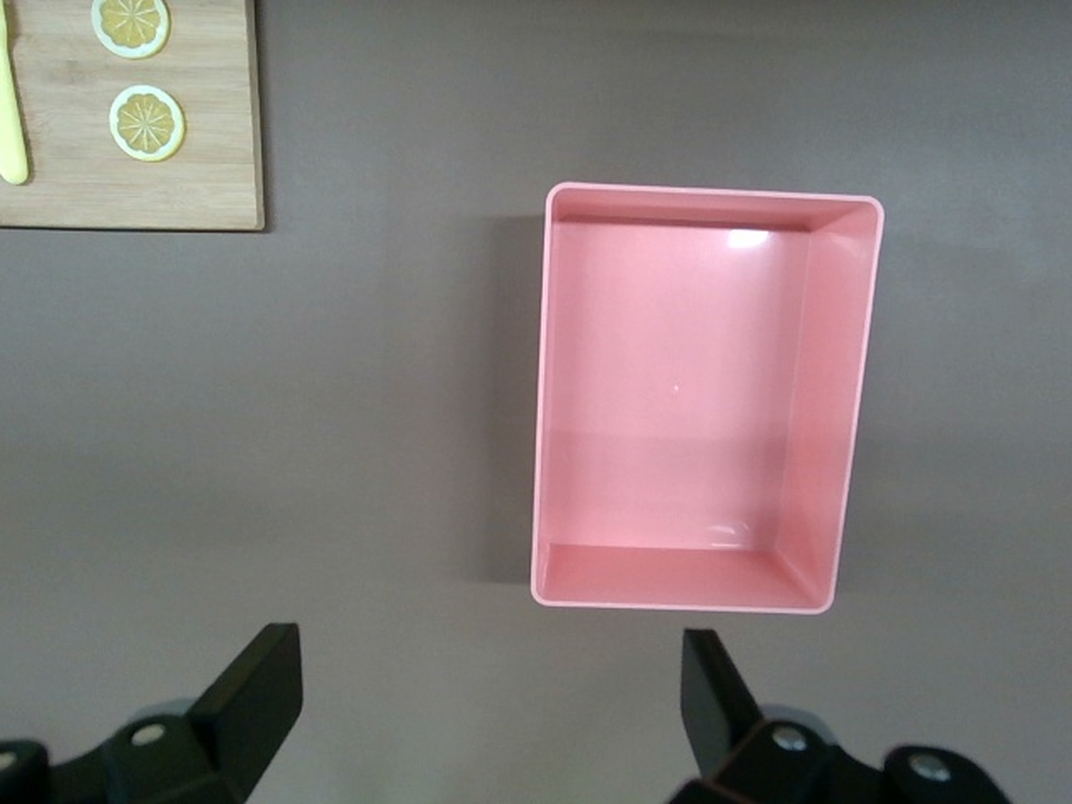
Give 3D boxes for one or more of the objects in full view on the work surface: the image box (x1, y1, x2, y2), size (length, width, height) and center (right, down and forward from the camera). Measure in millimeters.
pink plastic bin: [531, 184, 883, 613]; [325, 242, 91]; [124, -2, 536] mm

